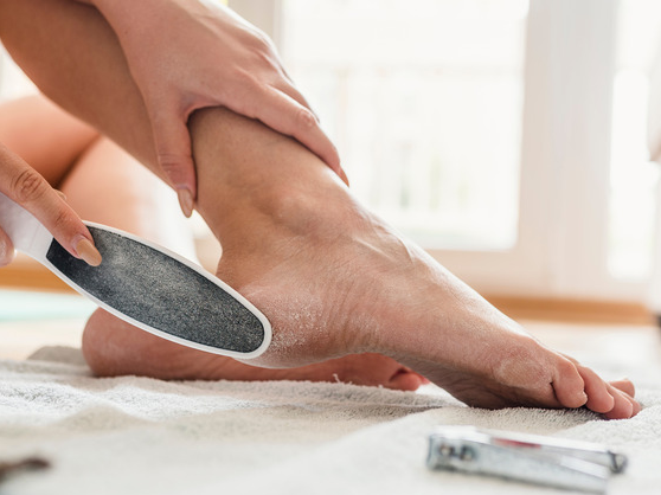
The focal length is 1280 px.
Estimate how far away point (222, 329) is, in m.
0.64
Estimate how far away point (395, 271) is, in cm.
68.6
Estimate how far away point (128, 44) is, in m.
0.73
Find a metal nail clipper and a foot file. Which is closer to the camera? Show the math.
Metal nail clipper: pixel (525, 457), depth ≈ 50.8 cm
Foot file: pixel (143, 283), depth ≈ 63.7 cm
Comparison: 50.8 < 63.7
Closer to the camera: metal nail clipper
